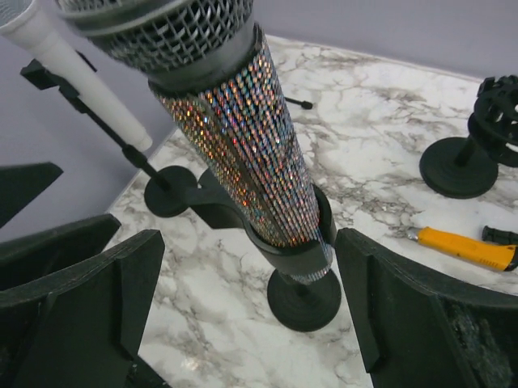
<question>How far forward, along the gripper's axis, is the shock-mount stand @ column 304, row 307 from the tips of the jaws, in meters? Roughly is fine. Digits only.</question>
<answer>0.09</answer>
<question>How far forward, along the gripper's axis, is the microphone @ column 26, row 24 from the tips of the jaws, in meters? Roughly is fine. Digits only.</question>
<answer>0.22</answer>
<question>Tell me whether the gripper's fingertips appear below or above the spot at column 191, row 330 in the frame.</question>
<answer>above</answer>
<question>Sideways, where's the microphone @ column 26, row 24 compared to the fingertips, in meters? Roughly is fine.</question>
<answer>left: 0.20</answer>
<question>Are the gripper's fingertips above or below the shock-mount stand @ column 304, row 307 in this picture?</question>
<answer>above</answer>
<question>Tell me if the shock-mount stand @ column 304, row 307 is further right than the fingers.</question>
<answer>yes</answer>
